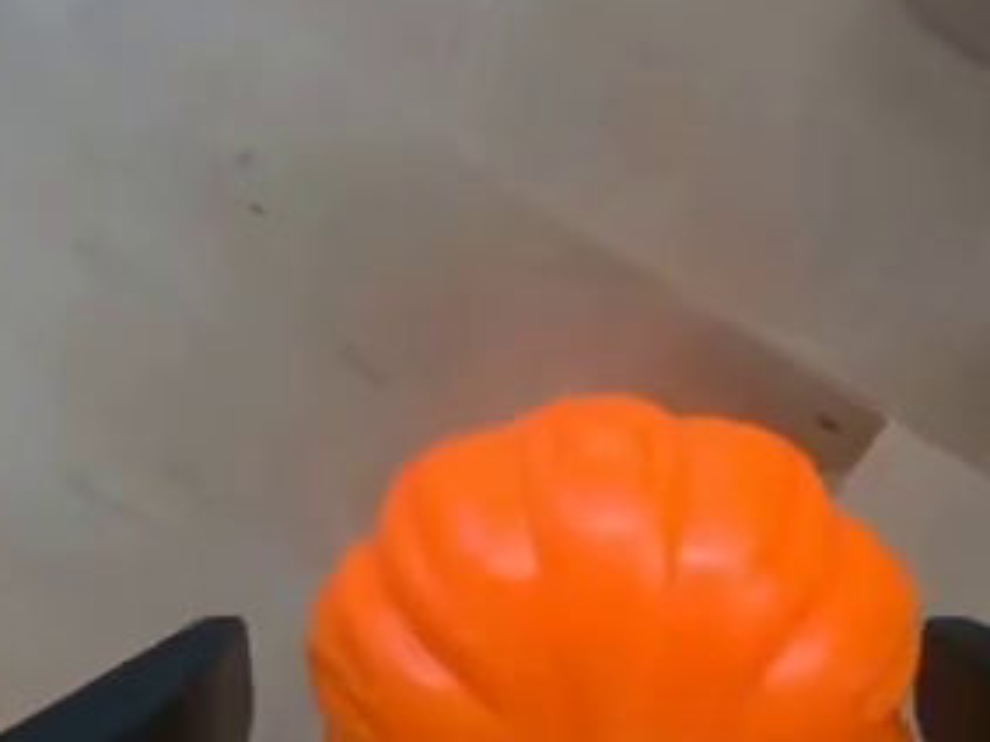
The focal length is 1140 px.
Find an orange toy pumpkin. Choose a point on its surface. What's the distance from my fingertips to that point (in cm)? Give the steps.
Where the fingertips would meet: at (618, 667), depth ~ 10.9 cm
Orange toy pumpkin: at (620, 621), depth ~ 8.1 cm
Ahead = object depth - fingertip depth = 8.1 - 10.9 = -2.8 cm
Right of the fingertips ~ -0.3 cm
Down from the fingertips ~ -0.8 cm
Distance = sqrt(ahead**2 + right**2 + down**2) = sqrt((-2.8)**2 + (-0.3)**2 + (-0.8)**2) = 2.9 cm
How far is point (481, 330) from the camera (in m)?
0.113
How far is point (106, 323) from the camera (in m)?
0.114
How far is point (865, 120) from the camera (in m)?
0.107
